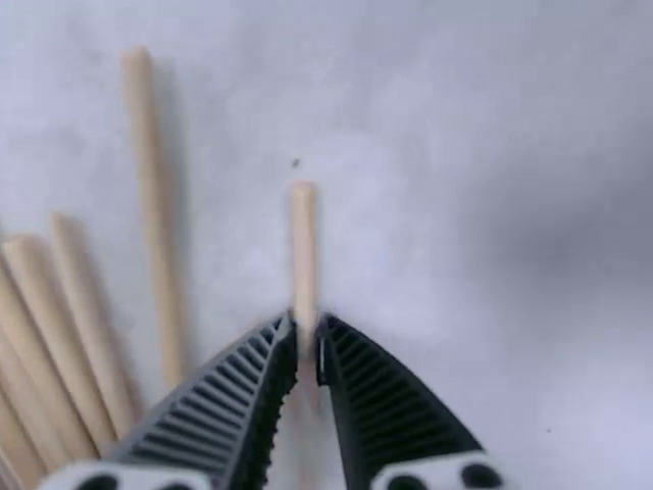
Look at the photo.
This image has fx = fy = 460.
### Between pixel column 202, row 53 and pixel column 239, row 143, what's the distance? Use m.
It comes to 0.019 meters.

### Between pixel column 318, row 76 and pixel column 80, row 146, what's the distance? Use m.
It comes to 0.055 meters.

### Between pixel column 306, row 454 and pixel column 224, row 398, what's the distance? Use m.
It comes to 0.066 meters.

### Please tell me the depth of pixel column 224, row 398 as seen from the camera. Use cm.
That's 9.5 centimeters.

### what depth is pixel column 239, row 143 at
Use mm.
The depth is 103 millimeters.

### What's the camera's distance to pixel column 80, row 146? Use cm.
Roughly 10.2 centimeters from the viewpoint.

